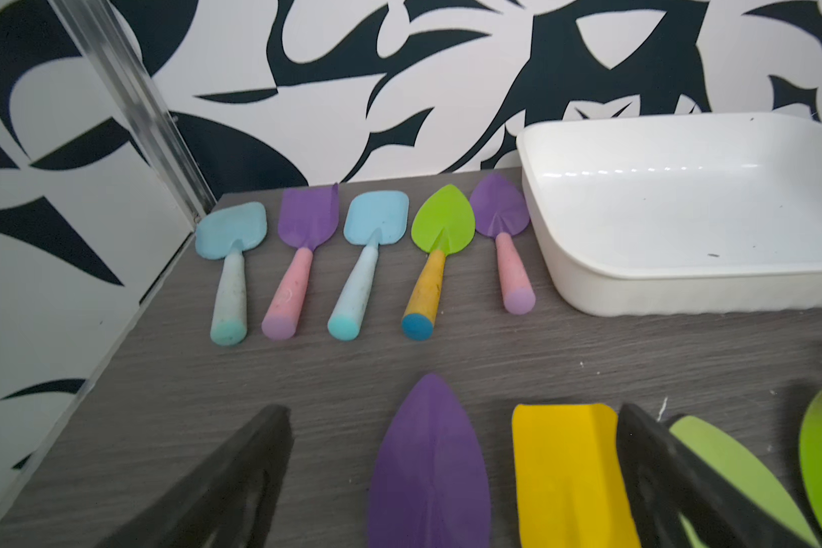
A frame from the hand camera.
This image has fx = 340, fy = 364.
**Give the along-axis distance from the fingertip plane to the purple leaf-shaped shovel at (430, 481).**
0.054 meters

